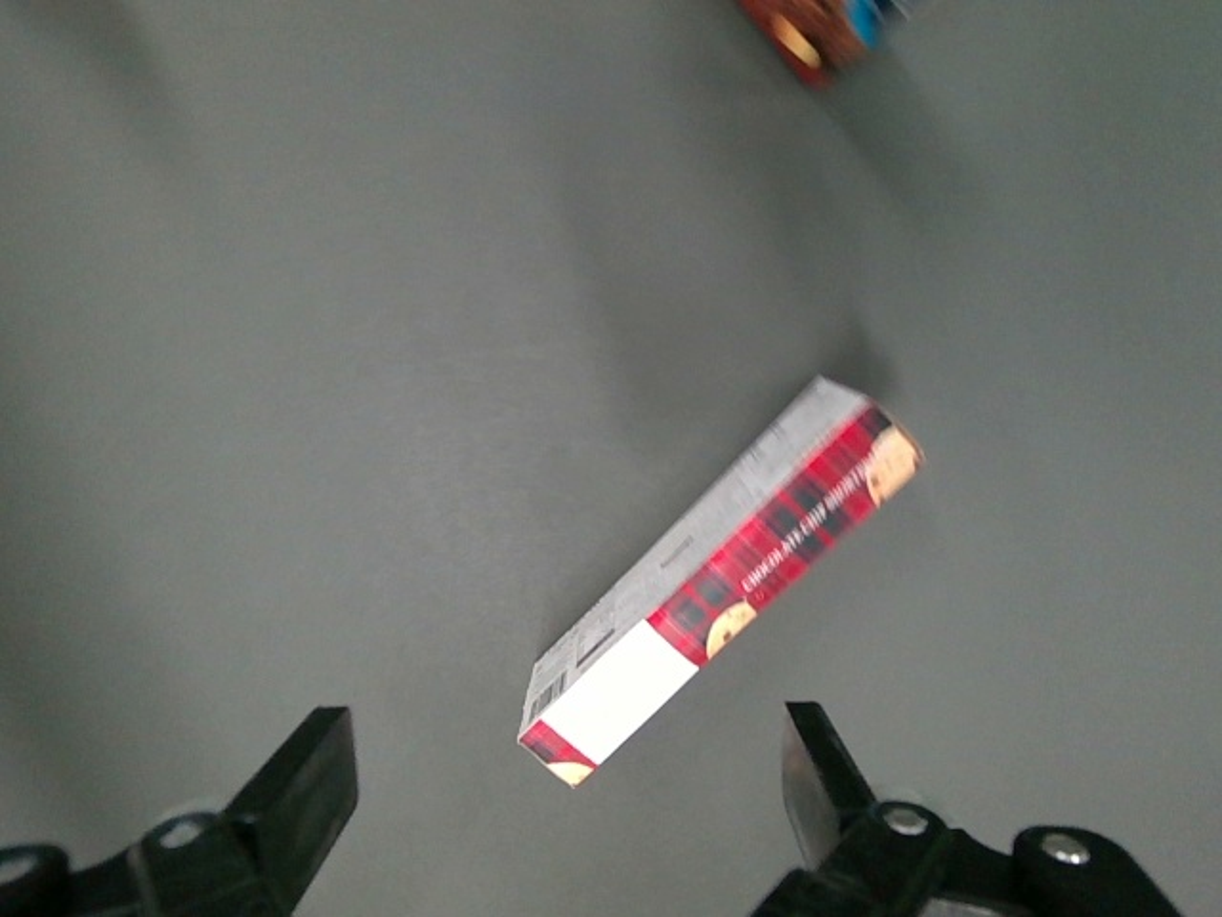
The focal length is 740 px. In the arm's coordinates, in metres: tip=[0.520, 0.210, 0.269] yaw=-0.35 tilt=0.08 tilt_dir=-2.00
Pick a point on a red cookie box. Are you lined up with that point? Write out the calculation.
Red cookie box: at (724, 577)
Going straight down, the gripper lands at: (595, 446)
Error right in the picture ≈ 0.061 m
Error up in the picture ≈ -0.038 m
Picture right, in the arm's axes = (cos(yaw), sin(yaw)) = (cos(-0.35), sin(-0.35)) = (0.939, -0.343)
Picture up, in the arm's axes = (-sin(yaw), cos(yaw)) = (0.343, 0.939)
Move = error right × picture right + error up × picture up = 0.061 × (0.939, -0.343) + (-0.038) × (0.343, 0.939) = (0.044, -0.057) m
Goal = tip + move = (0.520, 0.210) + (0.044, -0.057) = (0.564, 0.153) m
Distance to move = √(0.044² + (-0.057)²) = 0.072 m
Lined up (within 0.02 m)? 0.072 ≥ 0.02, so no
